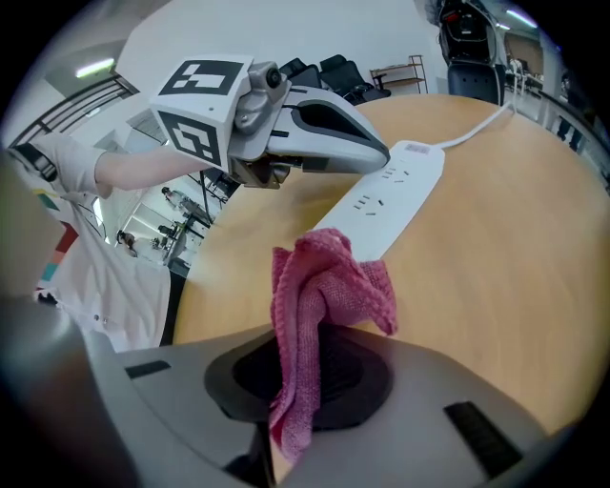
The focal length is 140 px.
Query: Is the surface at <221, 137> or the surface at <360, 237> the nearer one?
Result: The surface at <221, 137>.
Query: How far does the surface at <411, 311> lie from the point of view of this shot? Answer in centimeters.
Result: Roughly 8.7 cm.
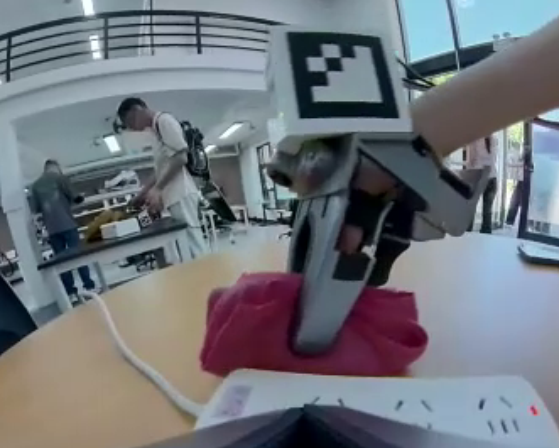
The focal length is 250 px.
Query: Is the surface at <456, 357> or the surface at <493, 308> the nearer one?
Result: The surface at <456, 357>.
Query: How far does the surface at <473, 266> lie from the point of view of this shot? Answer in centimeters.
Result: Roughly 31.6 cm.
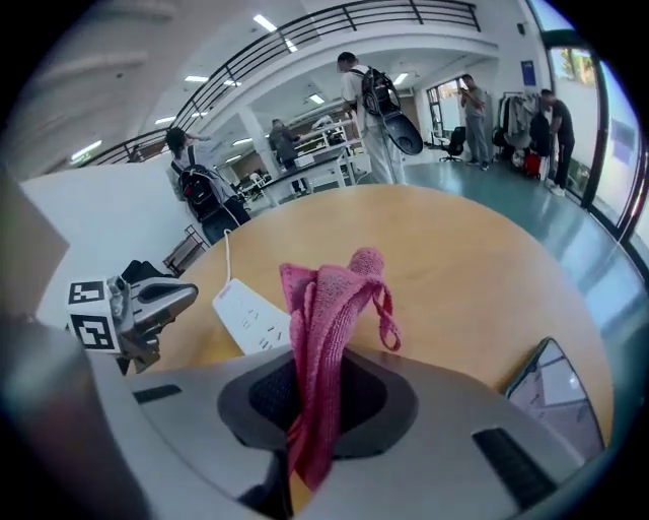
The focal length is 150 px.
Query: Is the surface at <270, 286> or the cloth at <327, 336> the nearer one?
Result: The cloth at <327, 336>.
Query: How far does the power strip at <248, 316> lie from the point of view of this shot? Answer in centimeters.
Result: Roughly 17.9 cm.
